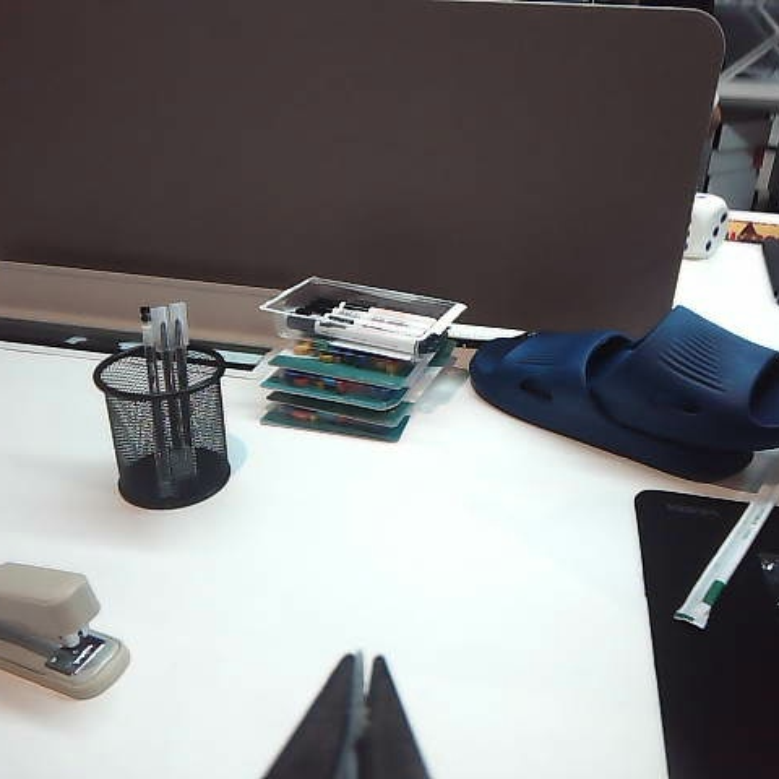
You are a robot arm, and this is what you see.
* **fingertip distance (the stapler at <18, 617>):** 0.381 meters
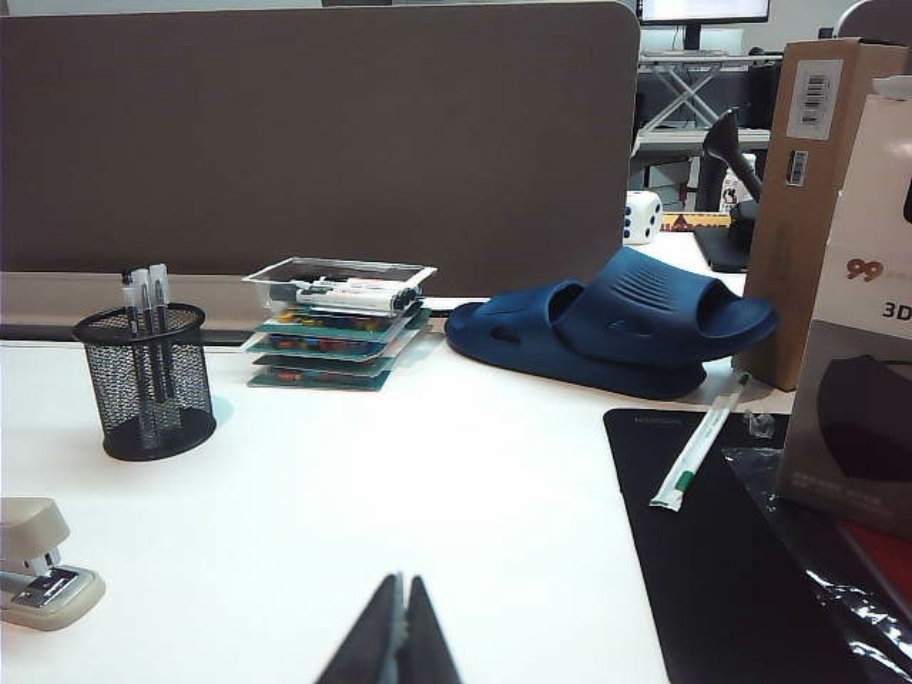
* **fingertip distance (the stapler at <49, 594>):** 0.345 meters
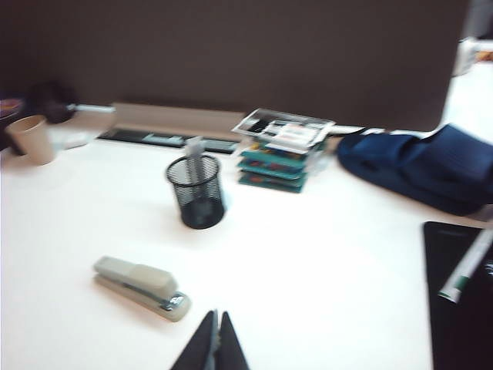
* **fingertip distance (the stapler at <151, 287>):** 0.384 meters
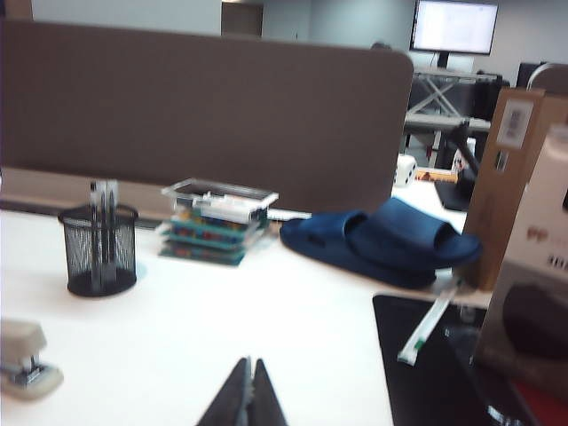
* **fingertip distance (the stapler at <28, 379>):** 0.359 meters
